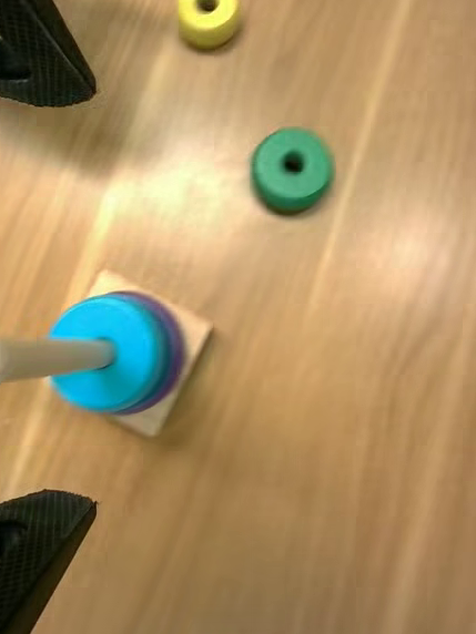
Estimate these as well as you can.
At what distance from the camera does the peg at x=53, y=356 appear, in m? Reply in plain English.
The peg at x=53, y=356 sits about 0.167 m away.
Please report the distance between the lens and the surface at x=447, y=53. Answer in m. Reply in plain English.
The surface at x=447, y=53 sits about 0.317 m away.
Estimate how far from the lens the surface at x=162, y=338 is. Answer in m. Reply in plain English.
Roughly 0.249 m from the viewpoint.
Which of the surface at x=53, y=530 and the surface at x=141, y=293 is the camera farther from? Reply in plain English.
Looks like the surface at x=141, y=293.
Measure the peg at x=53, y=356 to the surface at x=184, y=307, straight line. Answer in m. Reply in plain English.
Around 0.144 m, point to point.
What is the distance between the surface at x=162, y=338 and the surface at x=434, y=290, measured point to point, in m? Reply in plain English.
That's roughly 0.194 m.
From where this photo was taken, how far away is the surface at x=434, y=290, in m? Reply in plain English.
0.306 m or so.
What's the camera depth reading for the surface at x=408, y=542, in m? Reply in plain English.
The camera is 0.295 m from the surface at x=408, y=542.
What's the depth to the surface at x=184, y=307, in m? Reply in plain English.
Its depth is about 0.306 m.
